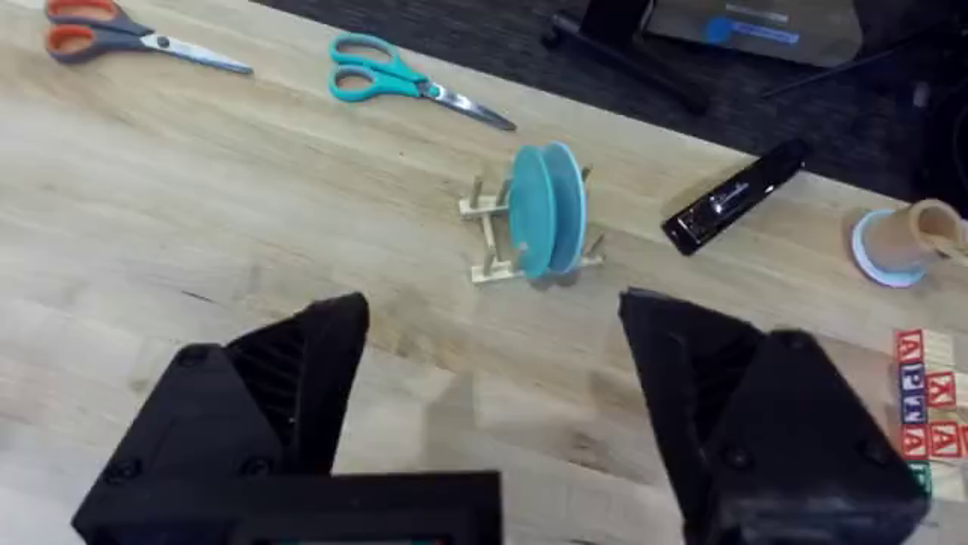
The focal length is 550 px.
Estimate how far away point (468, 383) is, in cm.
49.1
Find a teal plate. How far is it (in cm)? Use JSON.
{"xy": [533, 196], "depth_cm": 46.0}
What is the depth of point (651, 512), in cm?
47.3
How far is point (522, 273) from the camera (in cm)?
51.9
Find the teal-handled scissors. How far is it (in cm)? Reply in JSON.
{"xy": [395, 80], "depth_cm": 57.0}
